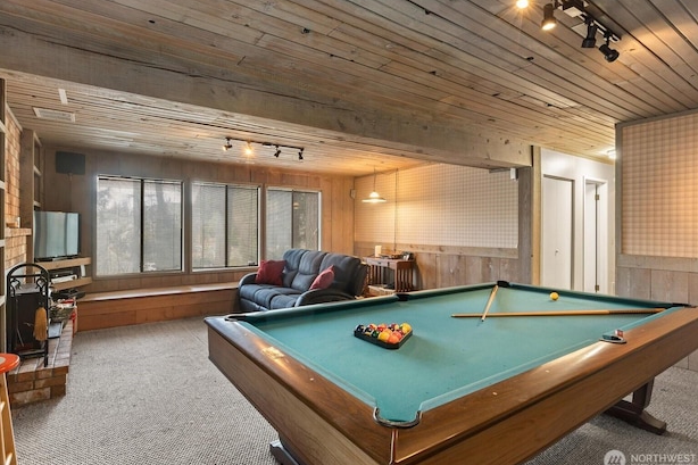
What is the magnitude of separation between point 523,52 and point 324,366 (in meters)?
2.18

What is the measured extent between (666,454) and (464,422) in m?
2.11

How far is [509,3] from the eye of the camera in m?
1.77

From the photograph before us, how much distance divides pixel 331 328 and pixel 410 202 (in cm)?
480

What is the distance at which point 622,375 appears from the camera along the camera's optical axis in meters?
1.47

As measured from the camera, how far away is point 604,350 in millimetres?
1463

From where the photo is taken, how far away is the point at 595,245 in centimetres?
588

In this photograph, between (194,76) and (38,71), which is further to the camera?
(194,76)

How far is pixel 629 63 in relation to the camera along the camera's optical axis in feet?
7.97

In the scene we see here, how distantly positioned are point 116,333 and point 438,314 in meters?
4.14

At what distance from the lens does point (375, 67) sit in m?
2.50

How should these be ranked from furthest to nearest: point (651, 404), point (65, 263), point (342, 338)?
point (65, 263) > point (651, 404) > point (342, 338)

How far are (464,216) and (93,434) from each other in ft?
16.3

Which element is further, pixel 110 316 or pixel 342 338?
pixel 110 316

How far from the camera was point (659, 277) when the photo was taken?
11.8 feet

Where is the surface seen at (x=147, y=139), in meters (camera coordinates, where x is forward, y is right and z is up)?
(4.48, -2.47, 1.14)

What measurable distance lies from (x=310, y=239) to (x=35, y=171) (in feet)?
14.2

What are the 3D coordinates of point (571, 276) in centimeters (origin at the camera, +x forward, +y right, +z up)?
(537, 323, -64)

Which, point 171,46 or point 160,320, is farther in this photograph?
point 160,320

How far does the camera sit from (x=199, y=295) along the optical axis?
5.40 m

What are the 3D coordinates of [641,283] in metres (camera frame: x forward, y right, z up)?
(3.71, 2.93, -0.51)

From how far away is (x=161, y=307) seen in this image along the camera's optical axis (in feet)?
16.8

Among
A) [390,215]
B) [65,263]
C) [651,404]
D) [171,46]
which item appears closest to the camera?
[171,46]
